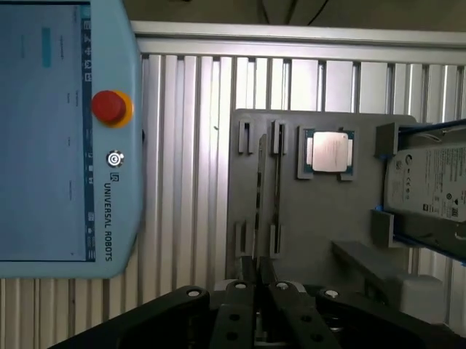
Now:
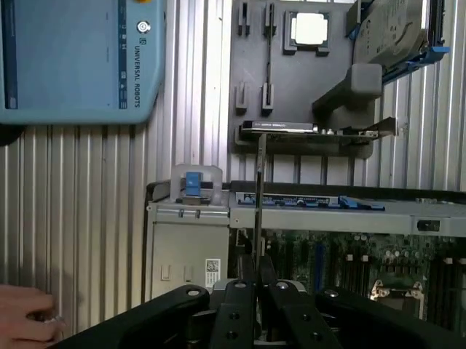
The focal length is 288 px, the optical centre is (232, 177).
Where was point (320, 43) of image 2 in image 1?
[344, 170]
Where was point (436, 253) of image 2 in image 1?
out of view
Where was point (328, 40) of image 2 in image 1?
[353, 165]
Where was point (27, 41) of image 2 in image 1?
out of view
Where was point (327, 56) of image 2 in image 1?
[351, 183]
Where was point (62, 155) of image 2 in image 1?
[18, 300]
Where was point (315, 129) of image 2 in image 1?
hidden
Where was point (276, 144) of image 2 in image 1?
hidden
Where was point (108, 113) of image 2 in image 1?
[72, 266]
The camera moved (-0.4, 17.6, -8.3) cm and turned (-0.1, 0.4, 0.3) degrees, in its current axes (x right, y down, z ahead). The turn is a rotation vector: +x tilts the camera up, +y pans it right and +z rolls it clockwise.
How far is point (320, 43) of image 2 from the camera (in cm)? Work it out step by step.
Match in image 1: (344, 170)
Lens distortion: small
Without the rotation = (344, 170) rotated by (0.1, -0.4, -0.3) degrees = (342, 169)
Disparity in y = 169 - 43 = 126 px
Pixels from centre = 169 - 177 = -8 px
Depth = (focal length * move down - pixels from centre * move ahead) / disparity = (288 * 17.6 - (-8) * (-8.3)) / 126 = (5068.8 - 66.4) / 126 = 5002.4 / 126 = 39.7 cm
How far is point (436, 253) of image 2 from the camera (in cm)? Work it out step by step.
Match in image 1: out of view, so can't triangulate
Depth by eye ~ 39.5 cm
